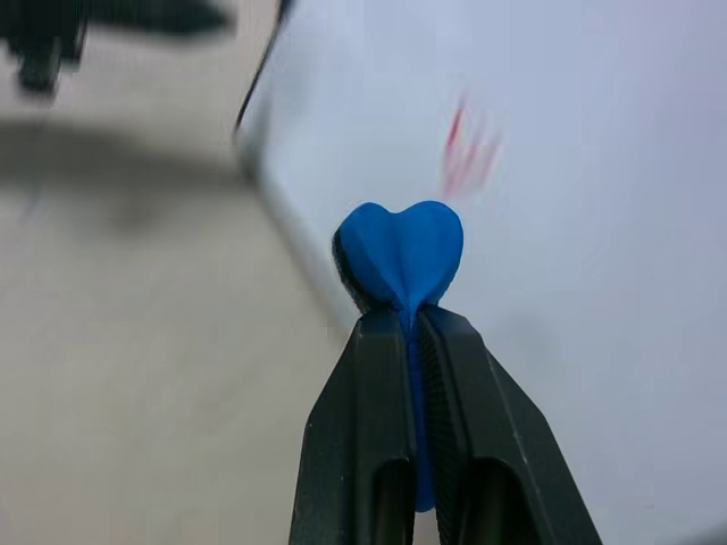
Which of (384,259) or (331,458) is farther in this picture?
(384,259)

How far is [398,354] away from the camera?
72 mm

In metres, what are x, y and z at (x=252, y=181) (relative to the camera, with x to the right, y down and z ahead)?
(-0.064, -0.056, 0.273)

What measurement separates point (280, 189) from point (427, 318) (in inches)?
7.25

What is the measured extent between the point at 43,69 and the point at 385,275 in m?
0.21

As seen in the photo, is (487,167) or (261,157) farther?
(261,157)

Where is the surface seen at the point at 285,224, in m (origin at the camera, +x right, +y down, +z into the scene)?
(-0.039, -0.026, 0.246)

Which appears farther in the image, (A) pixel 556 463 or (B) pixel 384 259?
(B) pixel 384 259

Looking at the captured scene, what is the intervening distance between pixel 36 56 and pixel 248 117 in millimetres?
111

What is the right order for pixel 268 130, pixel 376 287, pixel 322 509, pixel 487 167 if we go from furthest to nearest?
1. pixel 268 130
2. pixel 487 167
3. pixel 376 287
4. pixel 322 509

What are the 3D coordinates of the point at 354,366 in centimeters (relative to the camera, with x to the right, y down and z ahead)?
(0.0, 1.5, 7.1)

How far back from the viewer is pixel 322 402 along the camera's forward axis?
70 millimetres

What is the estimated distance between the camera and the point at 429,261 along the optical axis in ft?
0.33

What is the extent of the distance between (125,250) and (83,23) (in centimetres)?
10.4

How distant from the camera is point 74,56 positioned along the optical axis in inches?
8.29

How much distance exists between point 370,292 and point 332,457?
0.04 meters

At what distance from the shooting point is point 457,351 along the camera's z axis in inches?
2.89

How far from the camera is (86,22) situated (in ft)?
0.66

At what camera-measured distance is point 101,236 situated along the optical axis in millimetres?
206

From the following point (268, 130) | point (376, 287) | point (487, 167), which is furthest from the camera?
point (268, 130)

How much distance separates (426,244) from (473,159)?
0.208 feet

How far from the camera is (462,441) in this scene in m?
0.06

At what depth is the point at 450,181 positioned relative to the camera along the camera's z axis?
16.0cm
